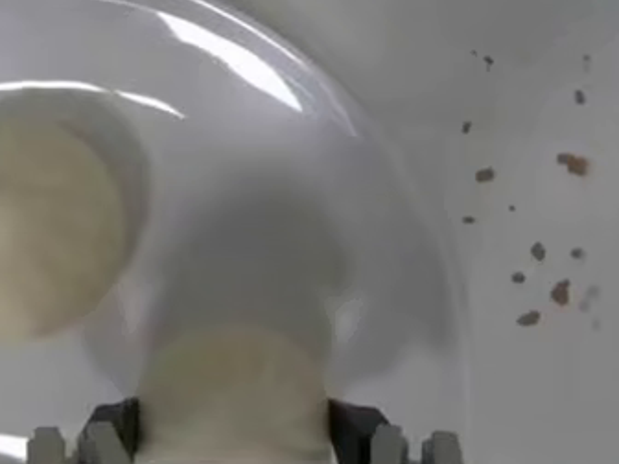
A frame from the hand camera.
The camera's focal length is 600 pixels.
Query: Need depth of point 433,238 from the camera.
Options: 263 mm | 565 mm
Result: 263 mm
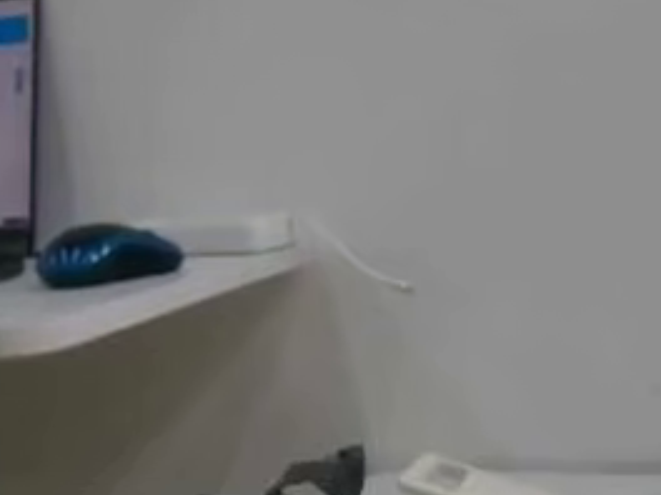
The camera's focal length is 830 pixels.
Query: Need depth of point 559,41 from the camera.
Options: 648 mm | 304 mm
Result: 648 mm
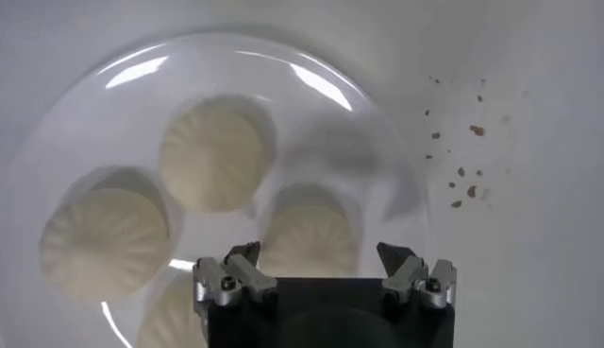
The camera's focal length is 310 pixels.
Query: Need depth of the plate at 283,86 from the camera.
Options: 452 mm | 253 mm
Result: 253 mm
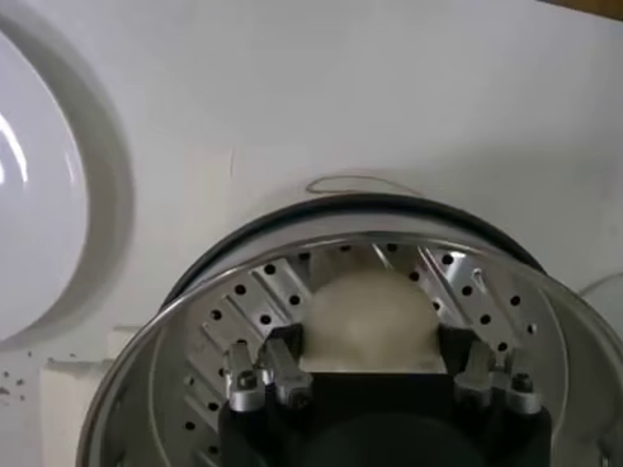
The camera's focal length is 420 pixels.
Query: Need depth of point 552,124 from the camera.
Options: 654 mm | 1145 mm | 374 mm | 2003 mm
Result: 374 mm
